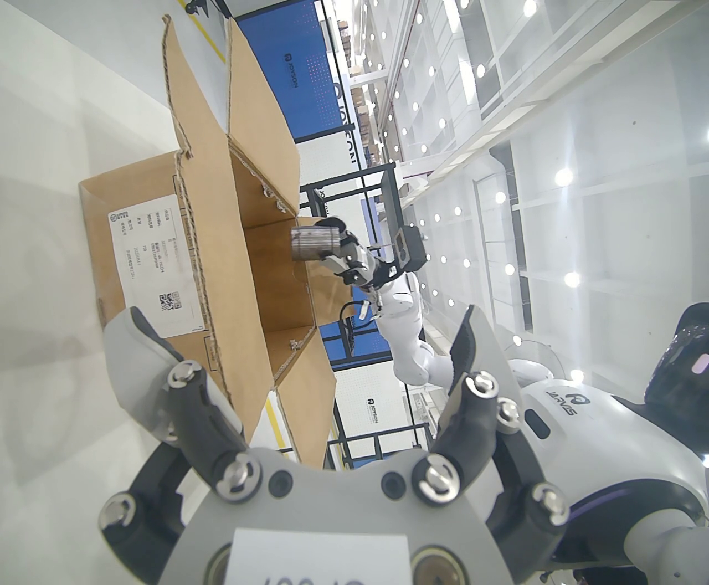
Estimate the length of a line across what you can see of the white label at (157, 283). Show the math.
True size: about 12.8 cm
Edge pixels: (141, 203), (169, 337)
Size in the image = sqrt((169 - 141)^2 + (337 - 203)^2) = 137 px
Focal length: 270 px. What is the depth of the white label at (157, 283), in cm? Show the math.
Distance = focal length * true size / size in the image = 270 * 12.8 / 137 = 25.2 cm
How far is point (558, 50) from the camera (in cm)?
302.2
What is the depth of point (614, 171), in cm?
323.9
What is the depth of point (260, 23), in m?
2.77
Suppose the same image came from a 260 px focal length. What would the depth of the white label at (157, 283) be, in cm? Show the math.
Distance = focal length * true size / size in the image = 260 * 12.8 / 137 = 24.3 cm
